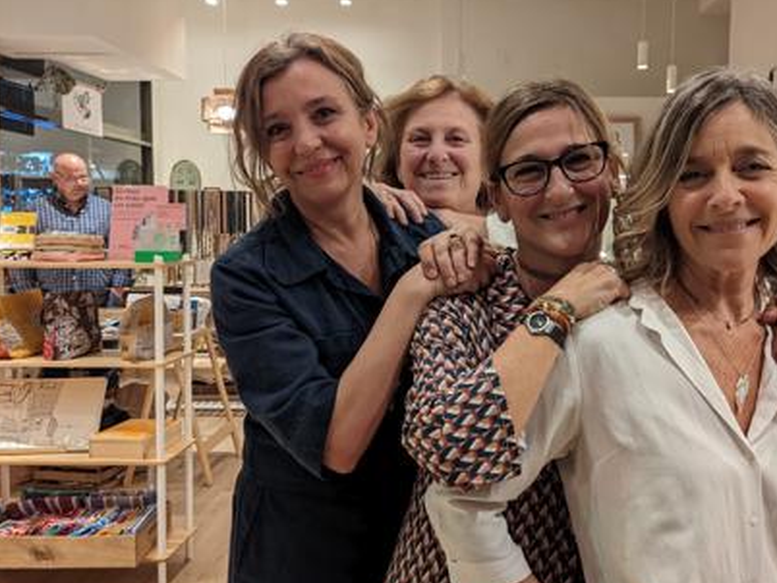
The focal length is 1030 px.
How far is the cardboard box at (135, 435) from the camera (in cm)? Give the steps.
Opposite edges: (89, 440), (182, 438)
Physical size ~ 38.3 cm
Size in the image = sqrt((182 - 89)**2 + (440 - 438)**2) = 93 px
Distance = focal length * physical size / size in the image = 1030 * 38.3 / 93 = 424.2 cm
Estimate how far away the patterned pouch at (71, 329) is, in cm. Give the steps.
Opposite edges: (71, 291), (71, 359)
Physical size ~ 28.1 cm
Size in the image = 359 - 291 = 68 px
Distance = focal length * physical size / size in the image = 1030 * 28.1 / 68 = 425.6 cm
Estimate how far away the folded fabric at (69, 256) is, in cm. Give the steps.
Opposite edges: (31, 255), (106, 255)
Physical size ~ 30.7 cm
Size in the image = 106 - 31 = 75 px
Distance = focal length * physical size / size in the image = 1030 * 30.7 / 75 = 421.6 cm
